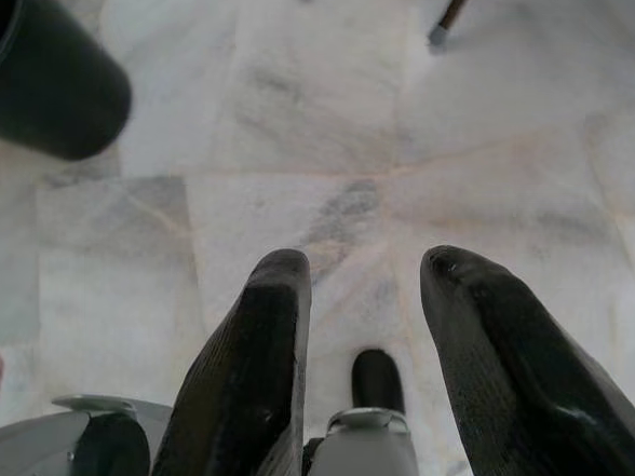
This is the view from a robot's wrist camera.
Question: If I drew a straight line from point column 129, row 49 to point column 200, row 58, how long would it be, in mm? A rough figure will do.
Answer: 167 mm.

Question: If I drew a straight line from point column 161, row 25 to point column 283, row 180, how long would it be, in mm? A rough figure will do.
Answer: 428 mm.

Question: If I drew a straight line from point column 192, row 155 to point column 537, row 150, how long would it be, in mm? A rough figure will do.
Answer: 567 mm.

